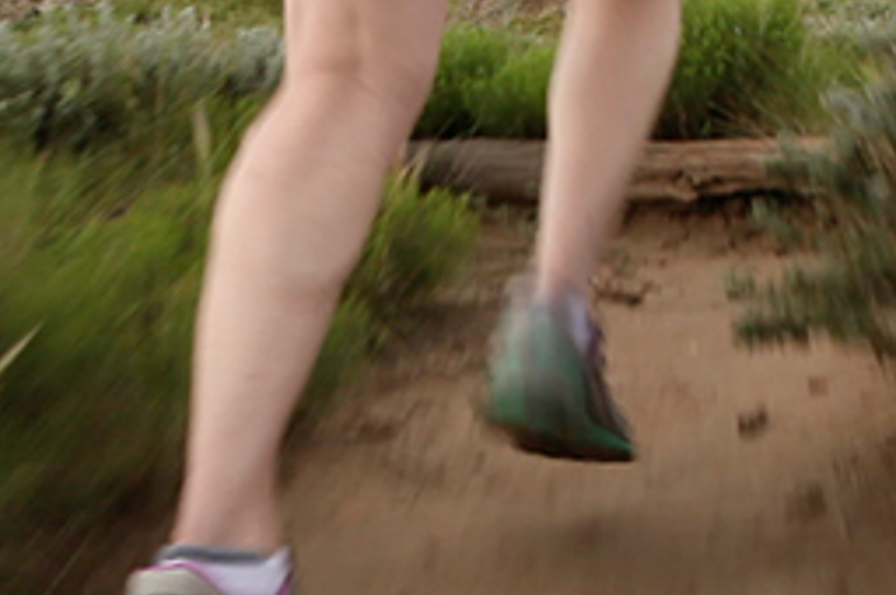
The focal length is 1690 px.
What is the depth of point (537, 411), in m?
1.354
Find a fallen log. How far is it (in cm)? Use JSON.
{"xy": [649, 173], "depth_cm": 279.0}
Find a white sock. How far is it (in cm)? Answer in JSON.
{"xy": [236, 572], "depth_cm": 109.0}
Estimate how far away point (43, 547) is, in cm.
140.9
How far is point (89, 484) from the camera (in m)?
1.449
